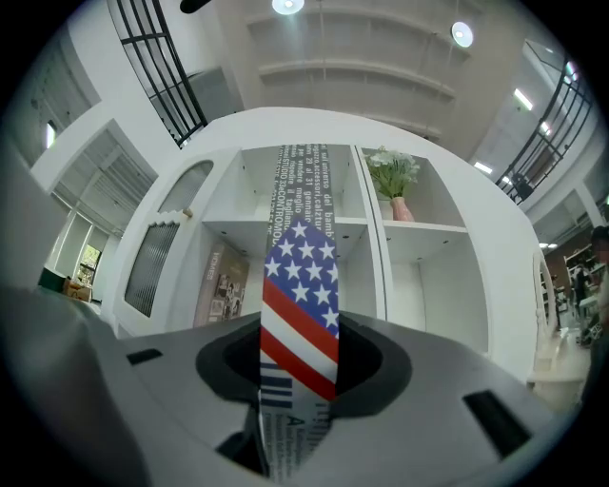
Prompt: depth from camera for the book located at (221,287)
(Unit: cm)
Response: 33.5 centimeters from the camera.

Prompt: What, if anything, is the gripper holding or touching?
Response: The gripper appears to be holding a thin, upright item printed with text and a stars-and-stripes design.

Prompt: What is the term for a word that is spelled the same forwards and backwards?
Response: A palindrome.

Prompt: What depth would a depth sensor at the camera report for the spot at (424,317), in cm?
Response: 36.3 centimeters.

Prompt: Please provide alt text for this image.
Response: A wide-angle view from a gripper facing a white shelving unit in a bright, high-ceilinged room.

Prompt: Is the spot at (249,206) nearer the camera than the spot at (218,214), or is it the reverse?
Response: That would be the spot at (218,214).

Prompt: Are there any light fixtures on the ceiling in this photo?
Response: Yes, there are.

